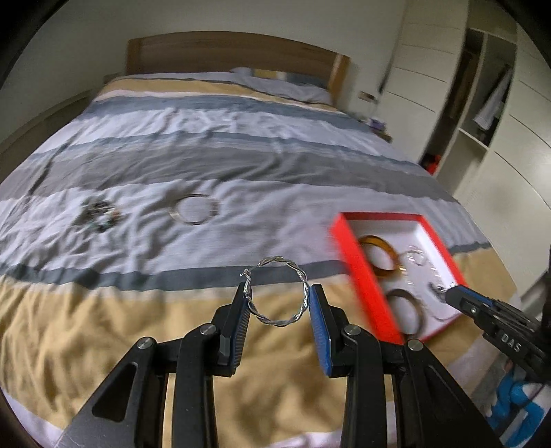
The nearer to the camera, of point x=156, y=74 and point x=422, y=314, is point x=422, y=314.
The nearer to the camera, of point x=222, y=157 and point x=307, y=125, is point x=222, y=157.
The nearer to the camera, of point x=273, y=172 and point x=196, y=339, is point x=196, y=339.
Along the camera's viewing axis, point x=321, y=354 is 0.07 metres out.
